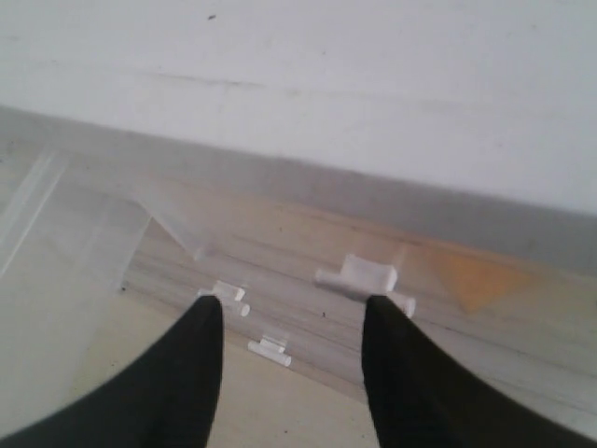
Input: How far away does the spot at pixel 250,20 sit from the point where this was shot? Report lengths in meters. Reply in plain English.
Output: The distance between the lens and the spot at pixel 250,20 is 0.131 metres.
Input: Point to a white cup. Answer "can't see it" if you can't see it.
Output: can't see it
Input: How far away does the white tab handle @ 364,275 sit from the point where this was shot? Report lengths in meters. Reply in plain English. Answer "can't see it" if you can't see it.
Output: In camera coordinates, the white tab handle @ 364,275 has a depth of 0.131 metres.
Input: Estimate how far from the lens the spot at pixel 266,187 is. Report lengths in meters. Reply in plain English.
Output: From the viewpoint of this photo, the spot at pixel 266,187 is 0.101 metres away.
